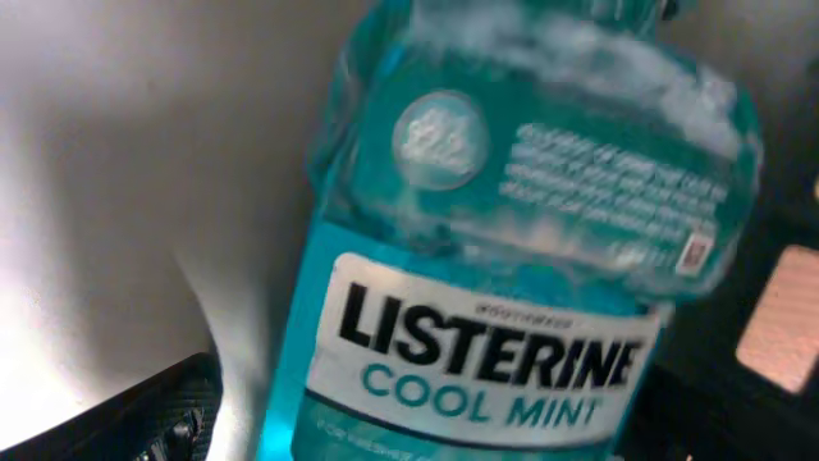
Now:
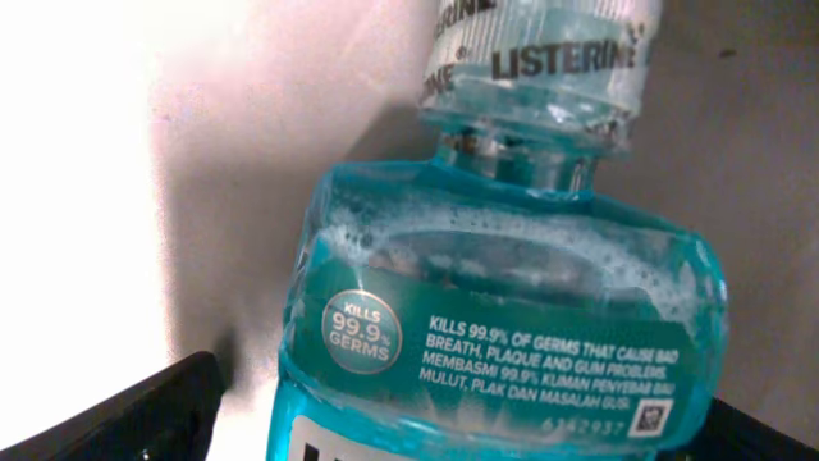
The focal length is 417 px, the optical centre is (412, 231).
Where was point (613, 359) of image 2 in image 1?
moved
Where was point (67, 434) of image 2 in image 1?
on the gripper
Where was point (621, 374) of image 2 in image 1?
moved
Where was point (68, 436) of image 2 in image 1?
on the gripper
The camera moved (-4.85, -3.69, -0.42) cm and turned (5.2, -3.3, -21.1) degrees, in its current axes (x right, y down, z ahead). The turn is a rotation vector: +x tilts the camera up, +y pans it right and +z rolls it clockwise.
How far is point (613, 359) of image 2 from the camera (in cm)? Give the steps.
Same point in image 1: it moved, so can't triangulate
Depth: about 5.8 cm
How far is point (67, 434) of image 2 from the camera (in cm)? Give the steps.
Same point in image 1: it moves with the camera, so can't triangulate
Depth: about 6.1 cm
